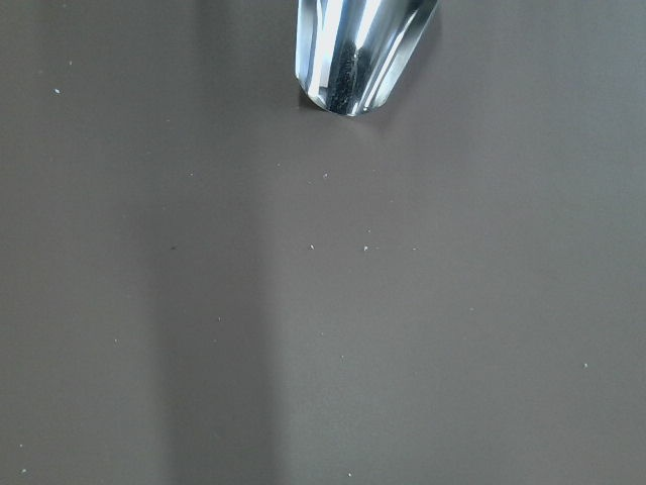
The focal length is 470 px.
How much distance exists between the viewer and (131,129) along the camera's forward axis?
35.6cm

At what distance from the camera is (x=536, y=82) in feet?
1.139

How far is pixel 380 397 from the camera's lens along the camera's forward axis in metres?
0.366

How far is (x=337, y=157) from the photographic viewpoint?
35.4 centimetres

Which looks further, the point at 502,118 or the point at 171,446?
the point at 171,446

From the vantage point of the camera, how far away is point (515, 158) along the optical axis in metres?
0.351

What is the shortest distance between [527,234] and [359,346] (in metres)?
0.154

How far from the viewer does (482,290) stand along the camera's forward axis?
35.9 cm

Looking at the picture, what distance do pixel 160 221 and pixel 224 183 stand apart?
0.189 feet

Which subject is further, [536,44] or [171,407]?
[171,407]

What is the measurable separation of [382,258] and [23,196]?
28.1 centimetres

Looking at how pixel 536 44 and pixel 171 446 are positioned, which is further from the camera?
pixel 171 446

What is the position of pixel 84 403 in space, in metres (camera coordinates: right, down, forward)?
(-0.191, 0.130, 0.371)

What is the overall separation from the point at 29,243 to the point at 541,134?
40.1cm

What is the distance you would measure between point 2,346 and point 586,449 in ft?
1.538

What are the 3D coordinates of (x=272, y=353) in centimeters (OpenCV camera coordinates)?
(-4.1, 8.8, 36.6)

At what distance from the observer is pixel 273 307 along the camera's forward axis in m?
0.363

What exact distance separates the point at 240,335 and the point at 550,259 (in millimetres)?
246

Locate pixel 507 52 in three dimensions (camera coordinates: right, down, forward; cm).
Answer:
(13.6, -14.0, 34.6)

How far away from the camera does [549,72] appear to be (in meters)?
0.347

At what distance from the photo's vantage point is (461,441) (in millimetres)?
367
